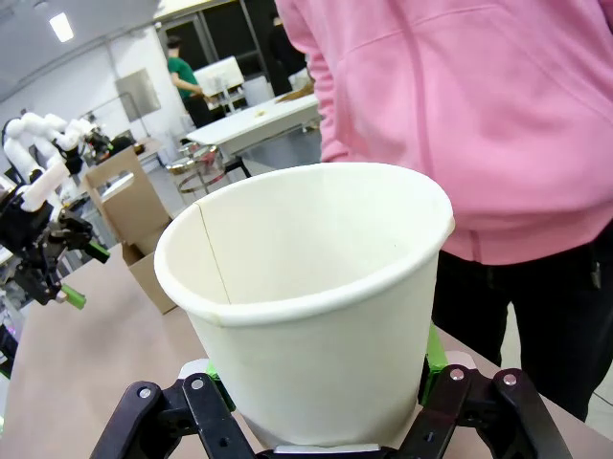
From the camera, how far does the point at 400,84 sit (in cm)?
26.5

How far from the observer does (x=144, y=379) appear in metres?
0.375

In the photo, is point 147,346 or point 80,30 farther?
point 80,30

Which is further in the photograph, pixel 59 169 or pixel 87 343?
pixel 87 343

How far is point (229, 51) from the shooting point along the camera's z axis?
5379 mm

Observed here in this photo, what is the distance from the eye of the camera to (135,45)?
4.620 metres

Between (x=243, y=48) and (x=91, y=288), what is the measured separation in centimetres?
599.3

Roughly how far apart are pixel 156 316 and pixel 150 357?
8.6 centimetres

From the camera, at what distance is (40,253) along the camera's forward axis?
0.354 metres

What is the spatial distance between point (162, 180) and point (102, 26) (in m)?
2.551

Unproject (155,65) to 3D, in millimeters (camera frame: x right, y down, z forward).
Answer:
(-2498, -2854, 4913)

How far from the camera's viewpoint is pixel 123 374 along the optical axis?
38.8 centimetres

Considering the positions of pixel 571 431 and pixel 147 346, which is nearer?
pixel 571 431

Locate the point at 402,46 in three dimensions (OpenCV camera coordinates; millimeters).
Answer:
(78, -155, 245)

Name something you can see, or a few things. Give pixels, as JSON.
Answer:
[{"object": "cup", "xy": [306, 287]}]

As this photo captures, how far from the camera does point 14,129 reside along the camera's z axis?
1333mm

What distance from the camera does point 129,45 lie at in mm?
4569

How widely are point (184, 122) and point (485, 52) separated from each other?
19.523 ft
